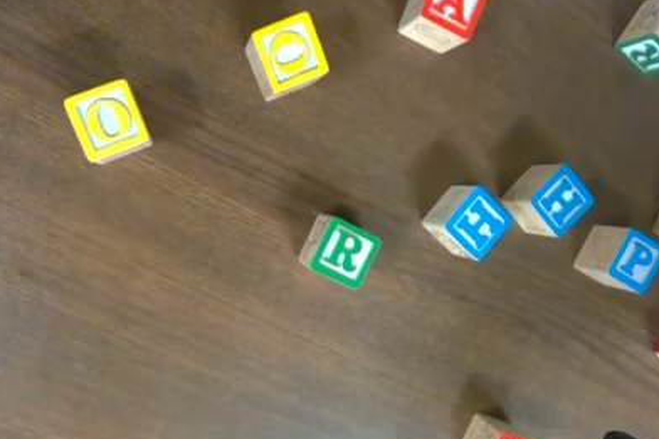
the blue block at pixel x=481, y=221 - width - 3.0 centimetres.
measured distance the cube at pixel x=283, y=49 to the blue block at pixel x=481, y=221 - 13.8 centimetres.
